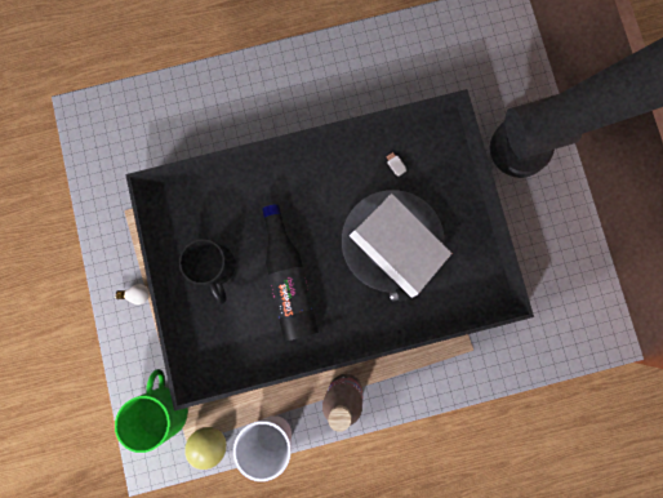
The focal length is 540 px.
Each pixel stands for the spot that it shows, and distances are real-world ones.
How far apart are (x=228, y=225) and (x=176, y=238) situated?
0.10m

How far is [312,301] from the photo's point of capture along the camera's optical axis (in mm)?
966

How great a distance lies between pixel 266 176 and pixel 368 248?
0.813ft

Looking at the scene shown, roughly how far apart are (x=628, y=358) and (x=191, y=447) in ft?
2.48

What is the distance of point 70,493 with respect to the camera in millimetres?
1891

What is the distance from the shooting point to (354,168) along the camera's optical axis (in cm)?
98.5

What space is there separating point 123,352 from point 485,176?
70.5 centimetres

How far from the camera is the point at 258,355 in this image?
0.96 meters

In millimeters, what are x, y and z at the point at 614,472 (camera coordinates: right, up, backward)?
(947, -749, -1788)

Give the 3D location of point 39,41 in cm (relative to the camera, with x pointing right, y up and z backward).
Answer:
(-108.7, 77.2, -206.2)

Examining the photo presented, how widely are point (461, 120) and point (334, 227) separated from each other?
0.30m

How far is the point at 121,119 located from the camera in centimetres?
102.6

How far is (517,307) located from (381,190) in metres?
0.32

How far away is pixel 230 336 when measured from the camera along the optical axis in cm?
96.8

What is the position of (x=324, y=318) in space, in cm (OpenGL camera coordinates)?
(-1.2, -12.1, -96.2)

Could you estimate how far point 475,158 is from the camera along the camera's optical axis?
3.124ft

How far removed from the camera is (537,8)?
98.0 centimetres

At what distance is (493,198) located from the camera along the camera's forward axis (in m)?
0.90
